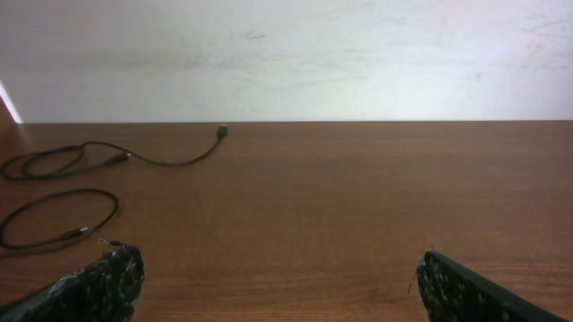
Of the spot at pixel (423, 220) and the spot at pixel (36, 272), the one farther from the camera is the spot at pixel (423, 220).
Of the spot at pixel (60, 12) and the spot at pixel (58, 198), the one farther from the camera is the spot at pixel (60, 12).
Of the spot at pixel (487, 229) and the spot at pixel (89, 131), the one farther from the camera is the spot at pixel (89, 131).
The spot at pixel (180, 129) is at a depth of 59.1 cm.
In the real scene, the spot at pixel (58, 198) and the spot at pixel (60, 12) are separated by 35.3 cm, point to point.
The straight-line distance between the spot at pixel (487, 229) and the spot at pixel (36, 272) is 50.1 cm.
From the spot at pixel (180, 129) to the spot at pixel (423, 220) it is 47.1 cm.
